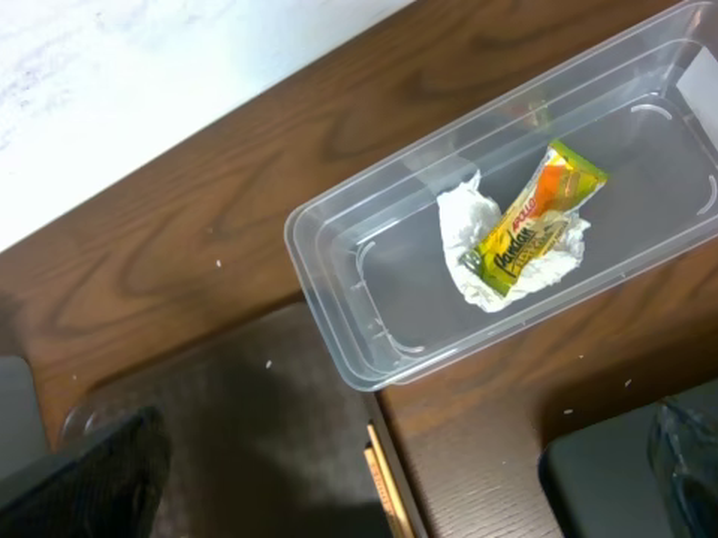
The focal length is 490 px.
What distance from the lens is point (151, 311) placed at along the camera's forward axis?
1.566 feet

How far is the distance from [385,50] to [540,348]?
0.995 ft

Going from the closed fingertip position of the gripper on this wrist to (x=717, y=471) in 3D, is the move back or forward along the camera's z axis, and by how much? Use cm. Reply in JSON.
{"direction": "back", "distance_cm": 2.7}

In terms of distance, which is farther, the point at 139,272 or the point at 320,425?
the point at 139,272

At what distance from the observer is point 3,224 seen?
0.502 metres

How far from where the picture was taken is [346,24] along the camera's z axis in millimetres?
448

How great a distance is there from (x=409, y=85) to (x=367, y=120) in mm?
49

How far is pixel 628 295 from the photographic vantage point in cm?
35.6

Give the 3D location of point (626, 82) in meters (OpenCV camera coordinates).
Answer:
(0.207, -0.144, 0.357)

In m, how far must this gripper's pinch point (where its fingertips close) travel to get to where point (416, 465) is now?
0.316

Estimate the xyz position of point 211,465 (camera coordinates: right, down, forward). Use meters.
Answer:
(-0.127, 0.171, 0.432)

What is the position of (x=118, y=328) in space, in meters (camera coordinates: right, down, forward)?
(-0.229, 0.057, 0.485)

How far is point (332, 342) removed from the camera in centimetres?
31.1

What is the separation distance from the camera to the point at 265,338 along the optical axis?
437 millimetres

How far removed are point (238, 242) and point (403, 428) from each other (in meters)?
0.224

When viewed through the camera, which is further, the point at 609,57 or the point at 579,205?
the point at 579,205

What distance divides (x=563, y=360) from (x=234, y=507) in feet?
0.982

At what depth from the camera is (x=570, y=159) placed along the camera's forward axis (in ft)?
1.199

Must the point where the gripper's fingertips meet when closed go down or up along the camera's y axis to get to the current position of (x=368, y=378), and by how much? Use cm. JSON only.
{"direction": "down", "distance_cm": 3.4}

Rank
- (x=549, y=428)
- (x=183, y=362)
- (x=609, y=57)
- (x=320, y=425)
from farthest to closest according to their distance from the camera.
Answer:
1. (x=183, y=362)
2. (x=320, y=425)
3. (x=549, y=428)
4. (x=609, y=57)

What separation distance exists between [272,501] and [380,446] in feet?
0.349

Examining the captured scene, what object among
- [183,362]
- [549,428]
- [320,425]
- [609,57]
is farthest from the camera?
[183,362]

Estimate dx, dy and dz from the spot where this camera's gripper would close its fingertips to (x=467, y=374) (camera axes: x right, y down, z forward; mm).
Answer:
(79, 50, 288)

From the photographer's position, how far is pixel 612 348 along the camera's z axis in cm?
35.3

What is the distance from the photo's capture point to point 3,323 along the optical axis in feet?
1.722

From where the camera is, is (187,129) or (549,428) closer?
(549,428)

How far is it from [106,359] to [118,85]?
0.823 feet
